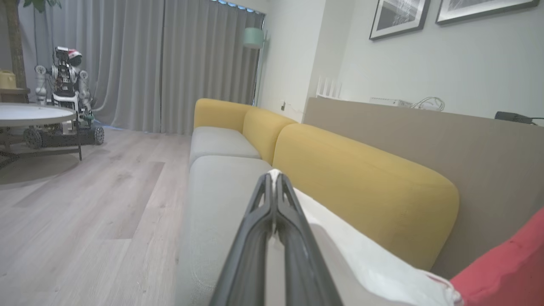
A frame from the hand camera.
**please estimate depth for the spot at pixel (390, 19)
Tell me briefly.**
Approximately 1.30 m.

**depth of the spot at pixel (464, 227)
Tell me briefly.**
Around 0.67 m.

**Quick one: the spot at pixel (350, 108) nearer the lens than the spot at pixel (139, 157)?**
yes

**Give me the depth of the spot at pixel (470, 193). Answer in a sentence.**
It's about 0.67 m away.

